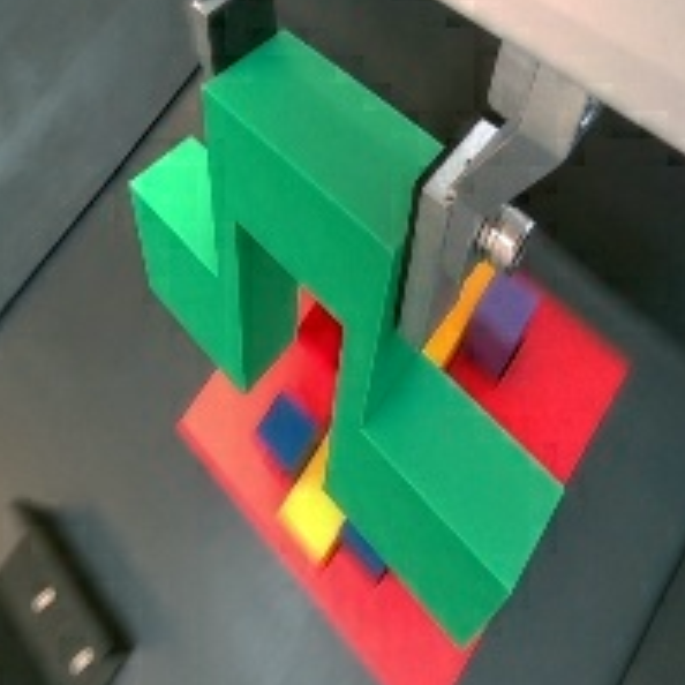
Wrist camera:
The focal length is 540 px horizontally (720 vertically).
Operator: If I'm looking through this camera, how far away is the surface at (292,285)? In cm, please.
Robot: 20.0 centimeters
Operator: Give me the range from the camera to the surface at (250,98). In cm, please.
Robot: 13.7 centimeters
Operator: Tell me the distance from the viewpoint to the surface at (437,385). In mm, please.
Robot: 170 millimeters
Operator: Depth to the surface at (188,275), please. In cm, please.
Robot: 19.6 centimeters
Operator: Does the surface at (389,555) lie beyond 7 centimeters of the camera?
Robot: yes
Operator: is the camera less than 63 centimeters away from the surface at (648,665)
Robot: yes
